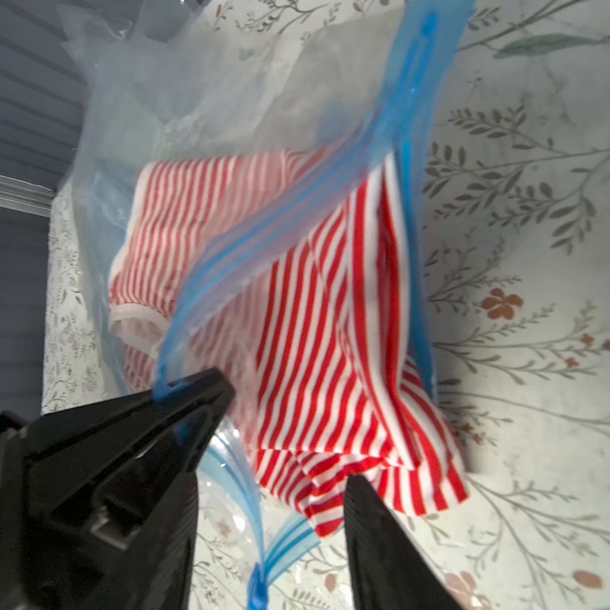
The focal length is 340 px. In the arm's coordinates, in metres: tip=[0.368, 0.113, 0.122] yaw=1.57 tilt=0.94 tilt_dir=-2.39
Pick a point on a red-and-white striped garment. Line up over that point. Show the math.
Red-and-white striped garment: pixel (347, 416)
Going straight down, the gripper lands at: (389, 449)
Gap right in the picture: about -0.018 m
Gap up in the picture: about 0.011 m
Picture right, in the arm's axes = (cos(yaw), sin(yaw)) = (cos(1.57), sin(1.57)) = (0.001, 1.000)
Picture up, in the arm's axes = (-sin(yaw), cos(yaw)) = (-1.000, 0.001)
Move = gap right * picture right + gap up * picture up = -0.018 * (0.001, 1.000) + 0.011 * (-1.000, 0.001) = (-0.011, -0.018) m
Target = tip + move = (0.368, 0.113) + (-0.011, -0.018) = (0.357, 0.095) m
Distance to move = sqrt((-0.011)^2 + (-0.018)^2) = 0.021 m
Lined up to begin with (within 0.02 m)? 0.021 >= 0.02, so no
